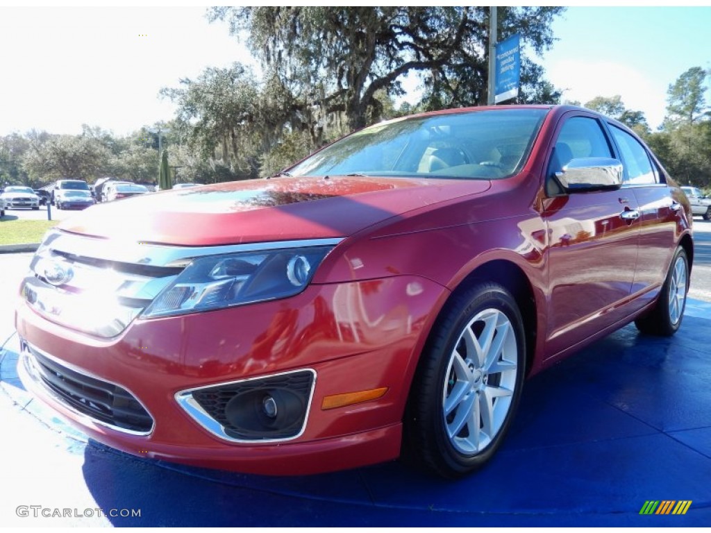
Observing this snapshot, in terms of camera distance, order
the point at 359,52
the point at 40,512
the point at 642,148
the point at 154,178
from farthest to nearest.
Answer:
the point at 154,178, the point at 359,52, the point at 642,148, the point at 40,512

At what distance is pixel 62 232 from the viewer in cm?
214

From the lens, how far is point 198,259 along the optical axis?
62.7 inches

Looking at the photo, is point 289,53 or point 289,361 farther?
point 289,53

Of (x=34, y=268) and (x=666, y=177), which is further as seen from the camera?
(x=666, y=177)

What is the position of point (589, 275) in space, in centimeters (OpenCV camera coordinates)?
(121, 5, 263)

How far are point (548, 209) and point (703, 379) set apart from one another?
5.85 ft

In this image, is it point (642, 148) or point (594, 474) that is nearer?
point (594, 474)

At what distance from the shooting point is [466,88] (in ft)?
56.5

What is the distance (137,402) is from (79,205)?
3058 cm

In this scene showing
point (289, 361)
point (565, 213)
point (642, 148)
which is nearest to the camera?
point (289, 361)

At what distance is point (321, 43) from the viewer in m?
14.7

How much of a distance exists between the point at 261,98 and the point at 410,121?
46.6ft

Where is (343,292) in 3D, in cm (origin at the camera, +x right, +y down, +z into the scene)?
(-4, 8, 158)

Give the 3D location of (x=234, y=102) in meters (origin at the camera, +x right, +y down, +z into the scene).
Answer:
(-3.94, -5.34, 16.47)

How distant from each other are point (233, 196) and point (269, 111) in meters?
15.3

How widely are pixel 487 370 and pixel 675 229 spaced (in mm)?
2595

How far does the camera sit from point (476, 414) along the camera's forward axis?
6.81 ft

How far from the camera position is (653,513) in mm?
1849

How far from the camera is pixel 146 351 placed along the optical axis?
1543 millimetres

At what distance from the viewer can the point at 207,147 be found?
17469 mm

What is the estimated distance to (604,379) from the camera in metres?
3.14

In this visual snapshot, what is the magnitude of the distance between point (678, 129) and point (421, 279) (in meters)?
62.2
